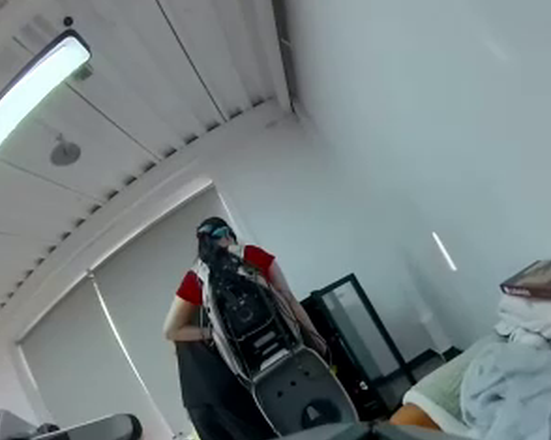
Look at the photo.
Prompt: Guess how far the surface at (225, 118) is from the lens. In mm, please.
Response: 2864 mm.

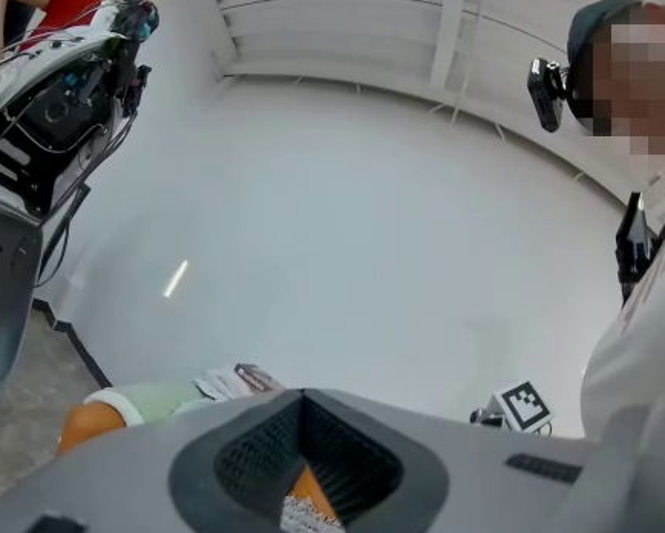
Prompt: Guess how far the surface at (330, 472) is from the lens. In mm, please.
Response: 74 mm.

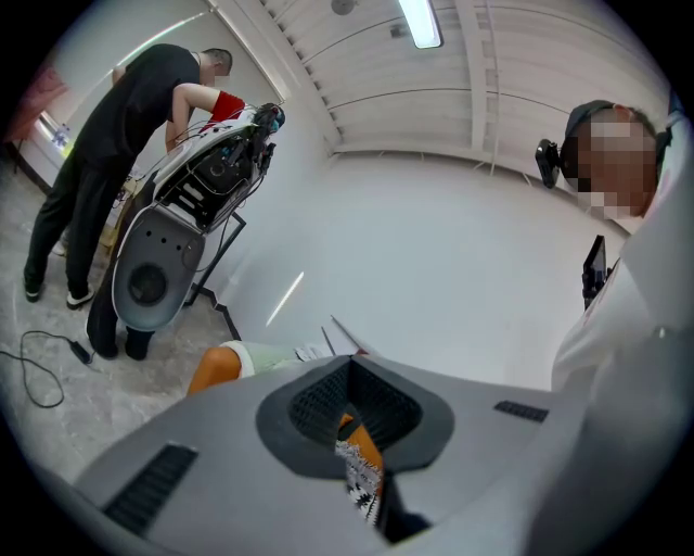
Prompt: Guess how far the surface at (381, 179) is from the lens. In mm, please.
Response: 1566 mm.

